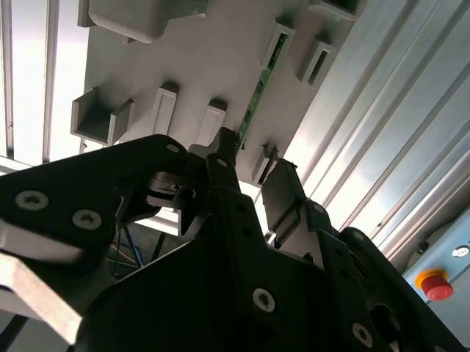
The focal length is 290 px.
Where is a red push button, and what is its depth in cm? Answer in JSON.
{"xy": [432, 284], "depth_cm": 32.2}
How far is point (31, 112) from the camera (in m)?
0.30
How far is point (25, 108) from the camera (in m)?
0.30
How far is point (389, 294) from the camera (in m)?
0.10
